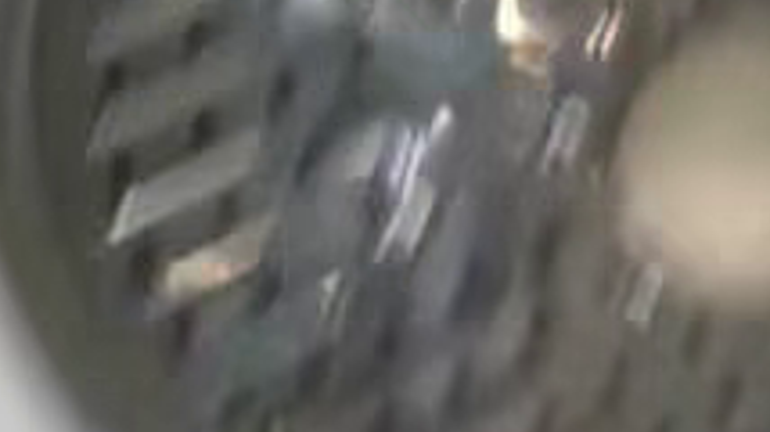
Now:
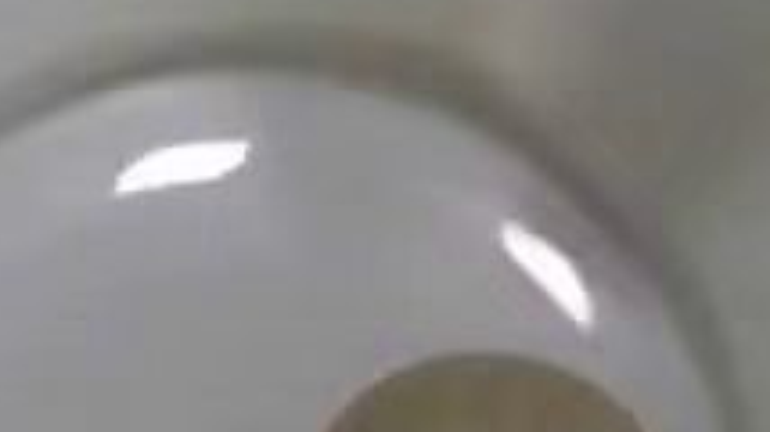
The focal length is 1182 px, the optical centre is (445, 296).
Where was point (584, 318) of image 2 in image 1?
out of view
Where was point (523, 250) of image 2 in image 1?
out of view
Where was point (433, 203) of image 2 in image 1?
out of view
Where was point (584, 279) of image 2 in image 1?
out of view
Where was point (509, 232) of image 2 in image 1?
out of view
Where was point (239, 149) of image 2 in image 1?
out of view
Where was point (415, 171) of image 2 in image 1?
out of view
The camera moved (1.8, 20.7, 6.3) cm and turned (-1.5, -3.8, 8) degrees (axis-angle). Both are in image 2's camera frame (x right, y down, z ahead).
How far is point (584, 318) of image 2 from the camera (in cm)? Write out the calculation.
In image 1: out of view, so can't triangulate
Depth by eye ≈ 40.3 cm
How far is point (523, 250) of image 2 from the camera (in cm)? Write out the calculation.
In image 1: out of view, so can't triangulate
Depth by eye ≈ 40.1 cm
